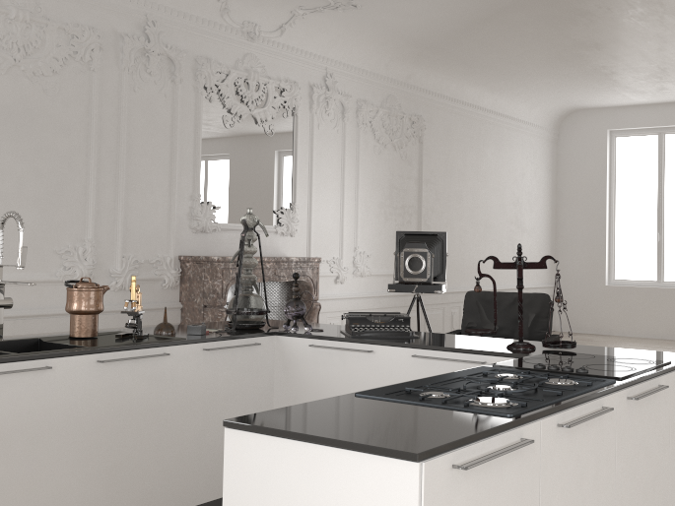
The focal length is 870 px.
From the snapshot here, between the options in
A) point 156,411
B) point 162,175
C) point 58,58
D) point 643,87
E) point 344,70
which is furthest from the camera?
point 643,87

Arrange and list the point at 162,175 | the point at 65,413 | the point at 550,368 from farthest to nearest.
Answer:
the point at 162,175 > the point at 65,413 > the point at 550,368

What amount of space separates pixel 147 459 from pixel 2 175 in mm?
3455

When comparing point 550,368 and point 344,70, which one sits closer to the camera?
point 550,368

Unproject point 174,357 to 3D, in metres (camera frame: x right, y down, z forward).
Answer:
(-0.74, 0.48, 4.05)

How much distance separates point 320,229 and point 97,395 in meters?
6.08

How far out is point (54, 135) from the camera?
6923mm

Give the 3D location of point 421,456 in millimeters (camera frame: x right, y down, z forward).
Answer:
(182, 440, 1900)

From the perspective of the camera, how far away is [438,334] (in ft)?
15.2

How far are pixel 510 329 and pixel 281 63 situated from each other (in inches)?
143

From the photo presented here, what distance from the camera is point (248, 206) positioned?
874 cm

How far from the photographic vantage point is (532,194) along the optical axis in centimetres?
1420

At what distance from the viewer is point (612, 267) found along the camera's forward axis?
14.5 m

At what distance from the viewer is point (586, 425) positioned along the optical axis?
105 inches

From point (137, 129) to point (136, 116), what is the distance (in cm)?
11

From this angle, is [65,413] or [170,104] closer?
[65,413]

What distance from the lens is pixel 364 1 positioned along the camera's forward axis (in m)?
8.63

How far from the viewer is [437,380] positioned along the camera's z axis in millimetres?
2919

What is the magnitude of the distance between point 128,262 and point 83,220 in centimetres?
57

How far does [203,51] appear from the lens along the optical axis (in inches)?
322

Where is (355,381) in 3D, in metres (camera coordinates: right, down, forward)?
(0.09, 0.63, 4.30)

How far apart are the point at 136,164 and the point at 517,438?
5.88m

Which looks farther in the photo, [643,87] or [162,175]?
[643,87]
